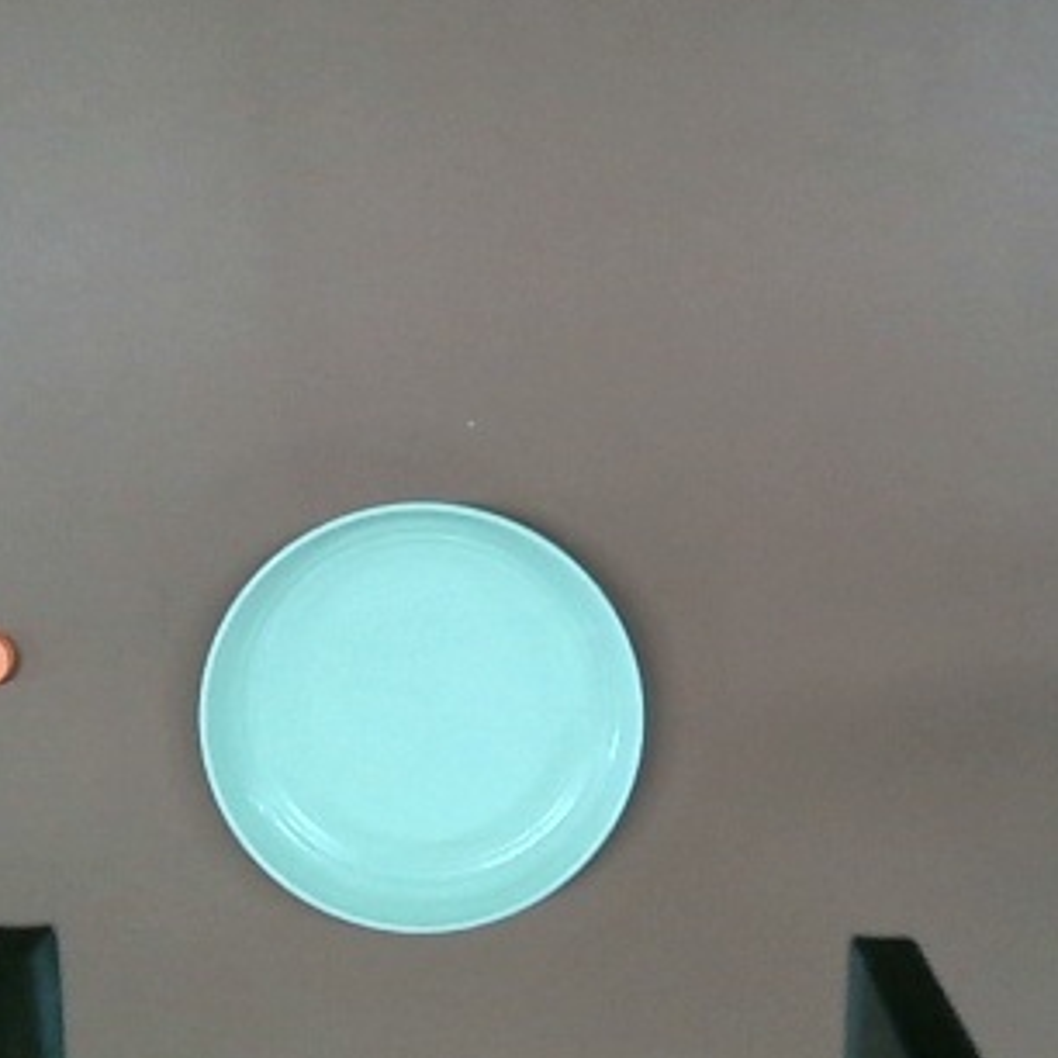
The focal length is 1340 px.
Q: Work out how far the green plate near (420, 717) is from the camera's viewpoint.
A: 61.9 centimeters
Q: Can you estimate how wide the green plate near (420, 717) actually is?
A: 20.0 centimeters
